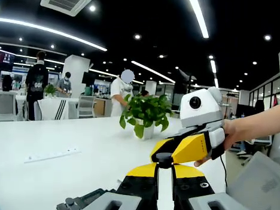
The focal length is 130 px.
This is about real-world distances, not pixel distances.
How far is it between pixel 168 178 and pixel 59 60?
20.884 feet

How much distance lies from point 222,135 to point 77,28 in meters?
4.286

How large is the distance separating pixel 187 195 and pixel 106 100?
4.982m

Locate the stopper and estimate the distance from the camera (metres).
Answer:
(164, 161), 0.103 metres

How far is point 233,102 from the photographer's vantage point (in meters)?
4.385

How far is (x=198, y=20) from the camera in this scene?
6.600 feet

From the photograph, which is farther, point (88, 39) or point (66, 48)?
point (66, 48)

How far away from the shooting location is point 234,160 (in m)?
1.715

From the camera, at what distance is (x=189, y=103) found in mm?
216

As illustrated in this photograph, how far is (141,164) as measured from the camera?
1.536 feet

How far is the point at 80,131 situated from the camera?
2.474 feet

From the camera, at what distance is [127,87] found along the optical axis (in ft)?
5.806

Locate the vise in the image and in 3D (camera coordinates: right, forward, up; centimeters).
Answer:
(81, 203), at (-13.3, 18.0, -19.3)

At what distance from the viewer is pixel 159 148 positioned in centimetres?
13.3

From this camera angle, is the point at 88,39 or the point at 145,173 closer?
the point at 145,173

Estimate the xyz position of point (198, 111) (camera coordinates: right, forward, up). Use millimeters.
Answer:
(102, 203, -11)

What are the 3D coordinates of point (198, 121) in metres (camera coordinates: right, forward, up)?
(0.102, 0.203, -0.028)

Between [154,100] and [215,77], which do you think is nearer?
[154,100]

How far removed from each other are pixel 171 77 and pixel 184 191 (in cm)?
529.8
